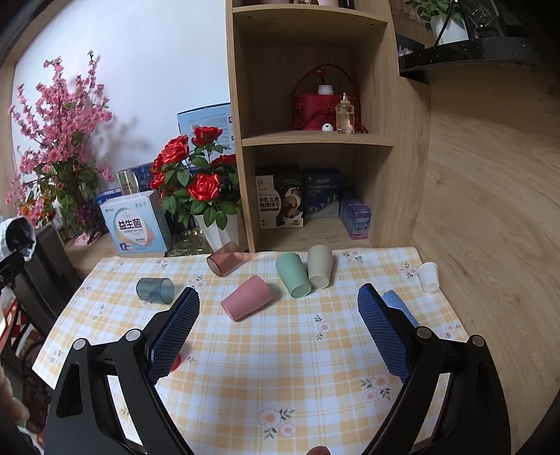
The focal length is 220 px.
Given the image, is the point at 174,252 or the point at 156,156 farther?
the point at 156,156

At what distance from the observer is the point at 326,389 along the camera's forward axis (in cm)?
31.0

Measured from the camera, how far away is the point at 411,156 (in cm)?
50.5

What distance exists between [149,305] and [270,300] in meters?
0.339

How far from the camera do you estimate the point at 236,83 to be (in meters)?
0.425

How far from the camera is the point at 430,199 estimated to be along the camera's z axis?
522 mm

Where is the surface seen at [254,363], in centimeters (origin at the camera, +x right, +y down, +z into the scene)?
(-4.3, 25.6, 37.1)

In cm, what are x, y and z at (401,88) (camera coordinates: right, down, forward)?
(33.3, -38.7, 40.8)

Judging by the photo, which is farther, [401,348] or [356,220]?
[356,220]

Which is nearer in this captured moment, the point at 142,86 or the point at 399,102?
the point at 399,102

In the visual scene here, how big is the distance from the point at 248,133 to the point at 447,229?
63.7 centimetres

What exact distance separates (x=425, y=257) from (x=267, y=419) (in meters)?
0.619

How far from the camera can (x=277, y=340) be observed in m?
0.418

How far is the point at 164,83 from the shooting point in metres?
0.684

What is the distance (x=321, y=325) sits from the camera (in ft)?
1.450

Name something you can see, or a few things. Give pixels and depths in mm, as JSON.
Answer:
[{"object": "pink cup", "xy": [247, 303], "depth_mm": 457}, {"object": "brown cup", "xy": [224, 263], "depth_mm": 597}]

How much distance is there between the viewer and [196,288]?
0.562 meters

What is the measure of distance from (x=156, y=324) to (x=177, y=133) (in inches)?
37.83
